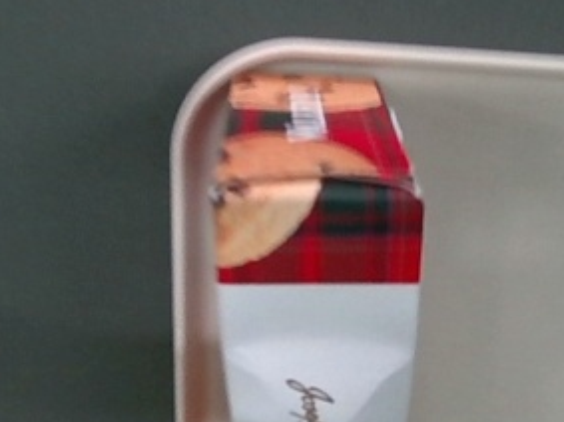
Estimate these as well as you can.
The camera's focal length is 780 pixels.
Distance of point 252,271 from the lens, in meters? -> about 0.121 m
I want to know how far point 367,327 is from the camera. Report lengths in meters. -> about 0.123 m
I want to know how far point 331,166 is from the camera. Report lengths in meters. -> about 0.123 m
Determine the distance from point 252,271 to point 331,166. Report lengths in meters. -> about 0.021 m
